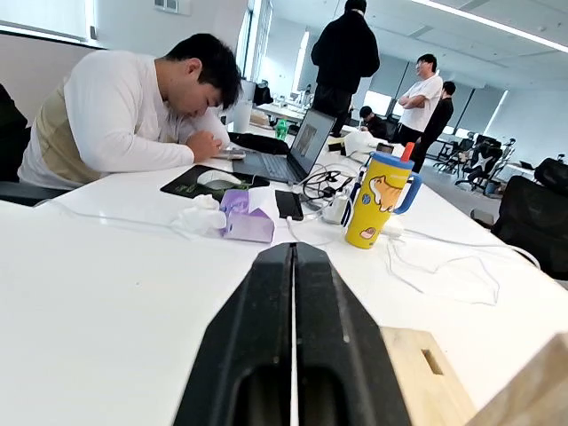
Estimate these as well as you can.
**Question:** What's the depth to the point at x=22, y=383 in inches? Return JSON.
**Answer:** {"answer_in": 9.1}

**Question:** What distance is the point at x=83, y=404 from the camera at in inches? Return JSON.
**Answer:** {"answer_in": 9.1}

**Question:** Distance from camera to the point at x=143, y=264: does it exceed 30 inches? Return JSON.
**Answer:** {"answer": false}

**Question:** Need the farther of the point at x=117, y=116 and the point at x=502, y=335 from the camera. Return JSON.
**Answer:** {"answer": "point at x=117, y=116"}

